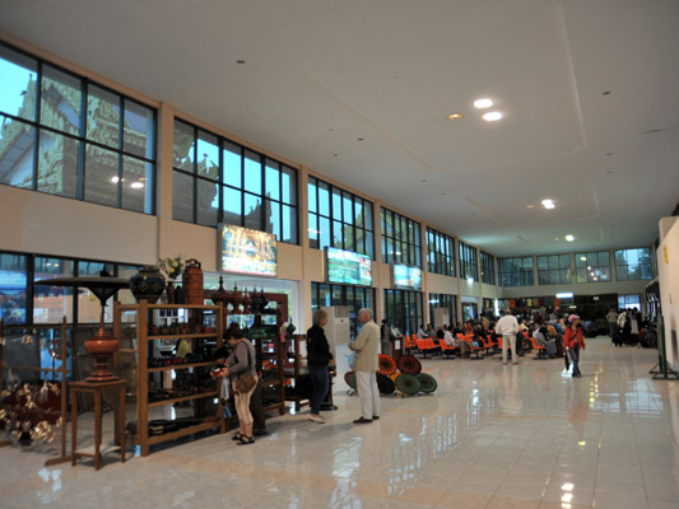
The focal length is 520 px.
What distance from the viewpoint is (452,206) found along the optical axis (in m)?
20.4

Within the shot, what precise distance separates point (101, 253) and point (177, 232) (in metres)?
1.79

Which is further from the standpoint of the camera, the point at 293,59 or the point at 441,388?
the point at 441,388

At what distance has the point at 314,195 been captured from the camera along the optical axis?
15.3m

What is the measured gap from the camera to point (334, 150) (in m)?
13.2

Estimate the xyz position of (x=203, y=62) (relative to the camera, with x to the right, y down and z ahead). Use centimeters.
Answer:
(-222, -312, 840)

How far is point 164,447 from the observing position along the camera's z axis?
5.93 m

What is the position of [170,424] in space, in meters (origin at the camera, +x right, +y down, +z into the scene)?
(-2.02, 2.02, 6.15)

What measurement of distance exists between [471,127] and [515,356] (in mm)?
6930

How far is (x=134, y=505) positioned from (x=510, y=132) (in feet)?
35.6

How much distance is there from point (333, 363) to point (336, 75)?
16.7ft

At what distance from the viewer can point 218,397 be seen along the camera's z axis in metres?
6.66

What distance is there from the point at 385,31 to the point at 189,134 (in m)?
5.15

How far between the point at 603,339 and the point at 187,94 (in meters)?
25.8

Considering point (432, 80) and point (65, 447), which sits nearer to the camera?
point (65, 447)

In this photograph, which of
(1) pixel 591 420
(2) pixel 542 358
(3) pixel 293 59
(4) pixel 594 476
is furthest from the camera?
(2) pixel 542 358

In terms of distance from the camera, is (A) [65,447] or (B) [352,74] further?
(B) [352,74]

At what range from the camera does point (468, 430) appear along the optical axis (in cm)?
634

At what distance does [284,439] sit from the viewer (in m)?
6.12

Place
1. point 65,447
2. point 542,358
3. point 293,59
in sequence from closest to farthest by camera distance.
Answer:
point 65,447 → point 293,59 → point 542,358

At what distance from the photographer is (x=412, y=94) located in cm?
978

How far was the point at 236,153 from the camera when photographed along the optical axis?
12.3 meters

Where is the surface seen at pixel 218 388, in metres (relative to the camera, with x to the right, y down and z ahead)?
(-1.56, 1.73, 6.66)
